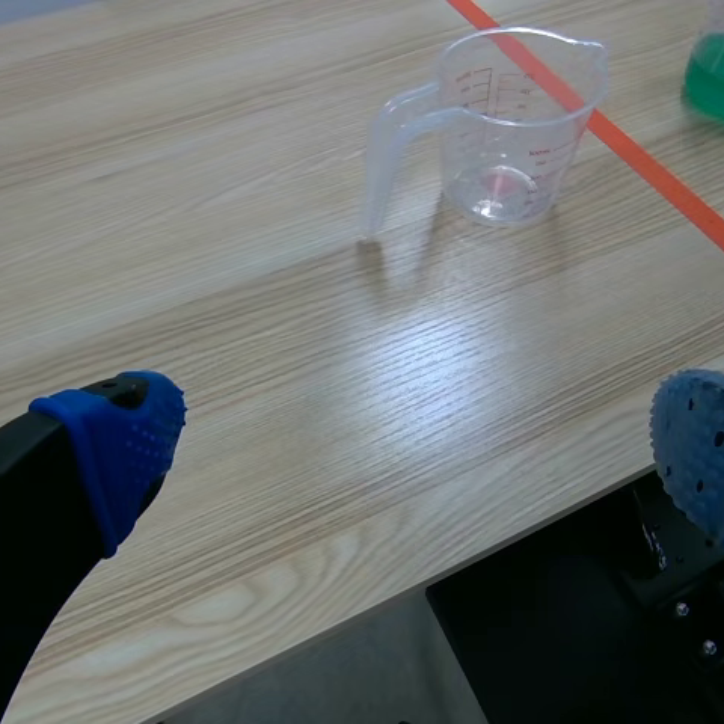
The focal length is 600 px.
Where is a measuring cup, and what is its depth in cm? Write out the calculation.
Position in the image: (509, 136)
Endpoints: (369, 136), (587, 120)
Size in the image = sqrt((587 - 369)^2 + (136 - 120)^2) = 219 px
Actual size: about 11.6 cm
Distance from the camera = focal length * actual size / size in the image = 600 * 11.6 / 219 = 31.8 cm
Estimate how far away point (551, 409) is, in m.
0.31
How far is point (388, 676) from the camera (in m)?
0.89
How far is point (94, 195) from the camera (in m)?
0.40
